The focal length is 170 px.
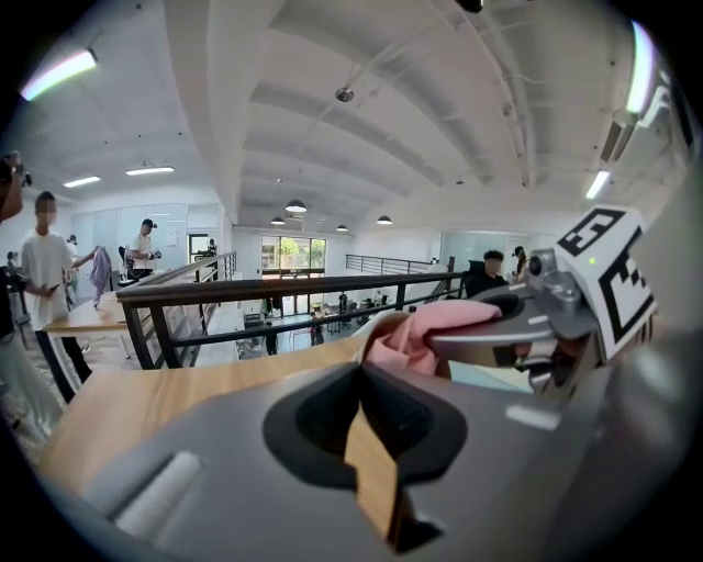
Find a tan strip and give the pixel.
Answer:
(374, 472)

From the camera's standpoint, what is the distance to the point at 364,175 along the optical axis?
4761 mm

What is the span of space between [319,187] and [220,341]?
6.116m

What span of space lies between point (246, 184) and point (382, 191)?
4977mm

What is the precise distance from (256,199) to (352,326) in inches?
274.78

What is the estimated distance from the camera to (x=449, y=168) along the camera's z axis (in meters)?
3.962

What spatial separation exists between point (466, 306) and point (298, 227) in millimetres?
7953

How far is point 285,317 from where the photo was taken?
796.5 cm

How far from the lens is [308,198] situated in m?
6.287

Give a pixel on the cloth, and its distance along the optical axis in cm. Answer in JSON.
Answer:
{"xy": [423, 327], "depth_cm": 13.3}

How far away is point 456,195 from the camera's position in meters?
4.831

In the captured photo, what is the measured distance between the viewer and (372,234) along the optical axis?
24.743ft

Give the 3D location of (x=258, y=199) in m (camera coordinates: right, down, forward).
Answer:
(-4.029, -3.402, 5.877)

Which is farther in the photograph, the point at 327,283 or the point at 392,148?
the point at 392,148

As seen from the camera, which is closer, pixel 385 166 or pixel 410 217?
pixel 385 166

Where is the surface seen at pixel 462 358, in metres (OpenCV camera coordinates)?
(0.085, 0.061, 0.112)

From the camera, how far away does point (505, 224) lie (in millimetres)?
4043

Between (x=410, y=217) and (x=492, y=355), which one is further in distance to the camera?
(x=410, y=217)

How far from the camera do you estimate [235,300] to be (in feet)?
1.979
